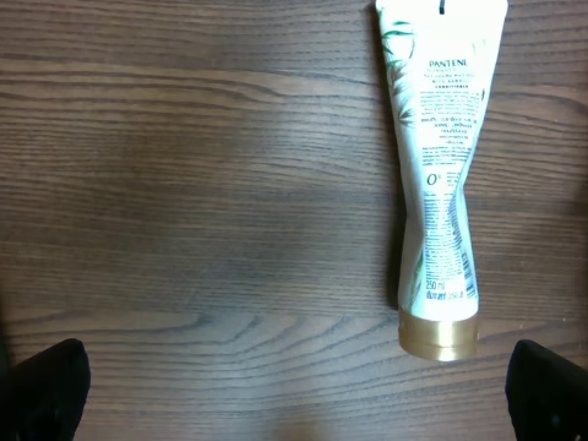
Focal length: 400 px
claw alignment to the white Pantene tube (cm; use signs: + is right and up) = (+8.4, +6.8)
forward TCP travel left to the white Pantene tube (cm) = 17.4
